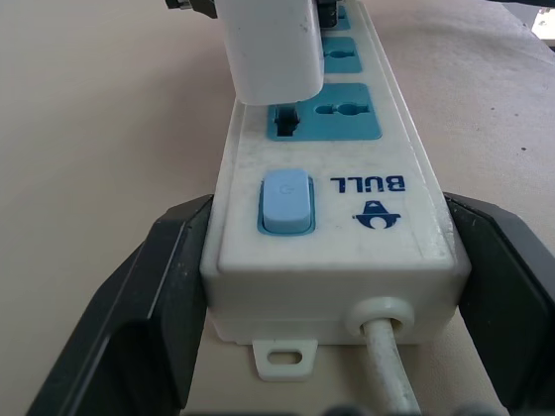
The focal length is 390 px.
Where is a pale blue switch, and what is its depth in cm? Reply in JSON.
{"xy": [285, 202], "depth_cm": 8.7}
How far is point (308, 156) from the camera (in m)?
0.10
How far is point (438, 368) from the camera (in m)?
0.10
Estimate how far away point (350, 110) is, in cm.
12.4
